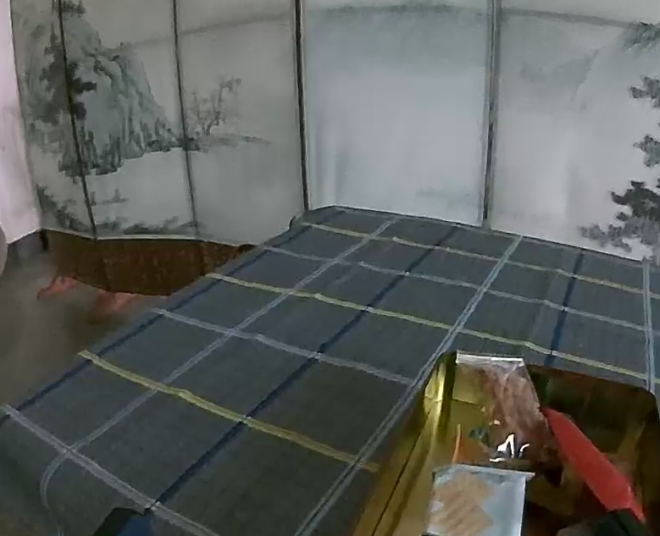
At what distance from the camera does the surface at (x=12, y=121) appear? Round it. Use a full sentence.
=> From where the picture was taken, the surface at (x=12, y=121) is about 273 cm away.
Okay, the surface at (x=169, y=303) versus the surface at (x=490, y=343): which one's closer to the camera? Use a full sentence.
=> Out of the surface at (x=169, y=303) and the surface at (x=490, y=343), closest to the camera is the surface at (x=490, y=343).
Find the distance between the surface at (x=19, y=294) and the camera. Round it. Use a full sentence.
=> The depth of the surface at (x=19, y=294) is 244 cm.
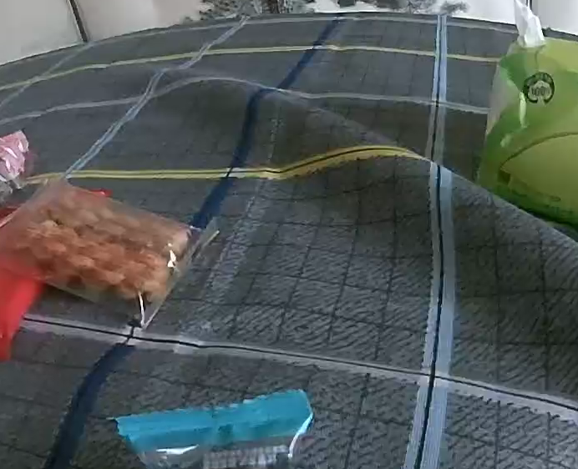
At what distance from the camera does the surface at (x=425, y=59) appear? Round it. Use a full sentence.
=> From where the picture was taken, the surface at (x=425, y=59) is about 40 cm away.
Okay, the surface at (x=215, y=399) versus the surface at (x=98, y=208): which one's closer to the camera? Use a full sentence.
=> Out of the surface at (x=215, y=399) and the surface at (x=98, y=208), closest to the camera is the surface at (x=215, y=399).
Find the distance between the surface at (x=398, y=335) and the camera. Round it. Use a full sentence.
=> The depth of the surface at (x=398, y=335) is 17 cm.
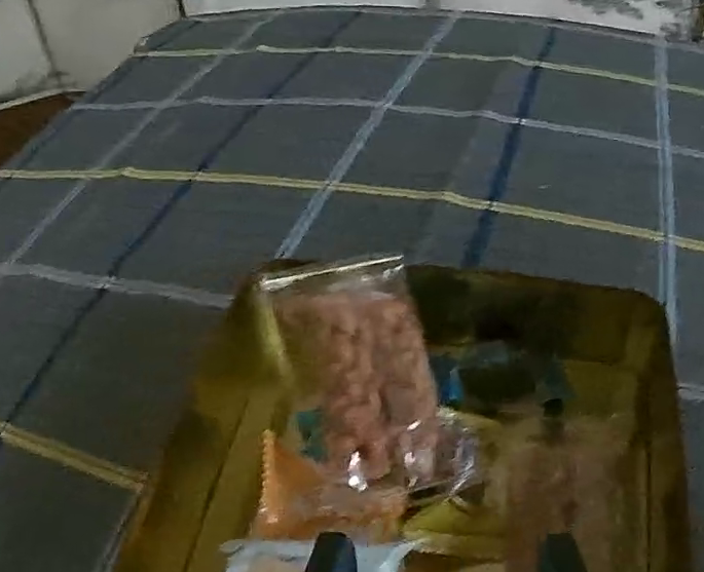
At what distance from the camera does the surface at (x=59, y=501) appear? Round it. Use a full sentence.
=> From where the picture was taken, the surface at (x=59, y=501) is about 26 cm away.
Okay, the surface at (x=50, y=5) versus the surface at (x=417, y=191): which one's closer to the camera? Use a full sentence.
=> Out of the surface at (x=50, y=5) and the surface at (x=417, y=191), closest to the camera is the surface at (x=417, y=191).
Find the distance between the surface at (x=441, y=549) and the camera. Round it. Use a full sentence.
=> The depth of the surface at (x=441, y=549) is 21 cm.
